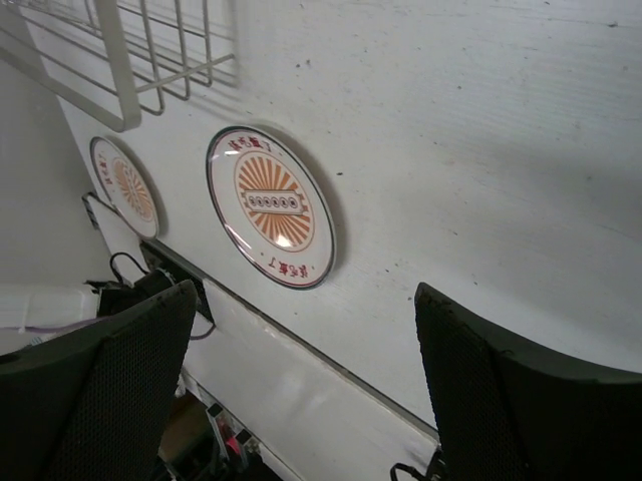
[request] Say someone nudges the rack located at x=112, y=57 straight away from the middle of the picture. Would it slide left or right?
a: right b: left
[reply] b: left
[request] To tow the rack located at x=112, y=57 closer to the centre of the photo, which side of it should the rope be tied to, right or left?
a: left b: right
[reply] b: right
